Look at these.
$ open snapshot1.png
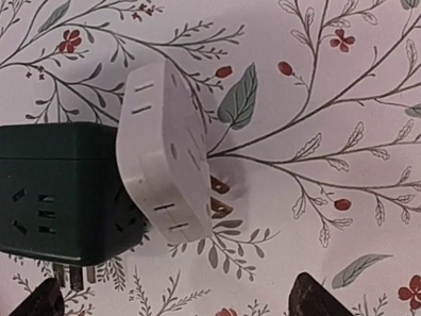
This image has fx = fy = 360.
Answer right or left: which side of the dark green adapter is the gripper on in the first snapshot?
Right.
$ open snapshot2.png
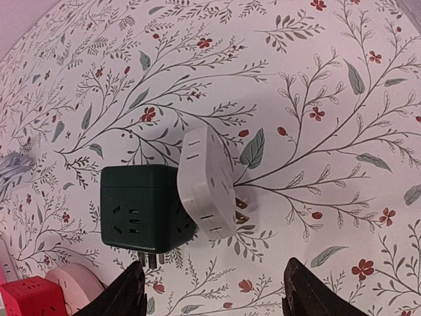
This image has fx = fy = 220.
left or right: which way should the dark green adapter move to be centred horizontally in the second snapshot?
Right.
